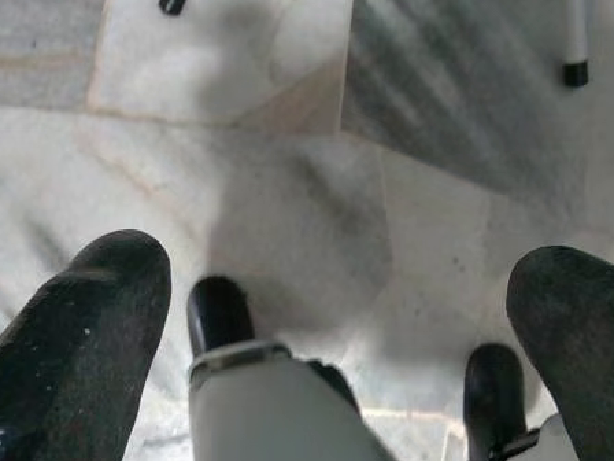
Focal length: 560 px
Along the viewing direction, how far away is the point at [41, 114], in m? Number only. 0.622
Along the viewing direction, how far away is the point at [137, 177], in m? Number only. 0.629
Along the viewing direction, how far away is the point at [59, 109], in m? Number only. 0.623
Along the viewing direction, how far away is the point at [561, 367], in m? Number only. 0.088
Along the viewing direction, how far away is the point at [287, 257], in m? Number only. 0.646
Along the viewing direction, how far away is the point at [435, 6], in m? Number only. 0.685
